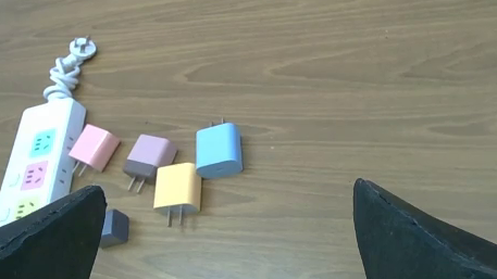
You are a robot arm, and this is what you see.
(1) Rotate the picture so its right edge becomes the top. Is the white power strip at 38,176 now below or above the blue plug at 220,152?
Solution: Below.
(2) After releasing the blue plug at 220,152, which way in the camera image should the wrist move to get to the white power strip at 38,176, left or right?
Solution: Left.
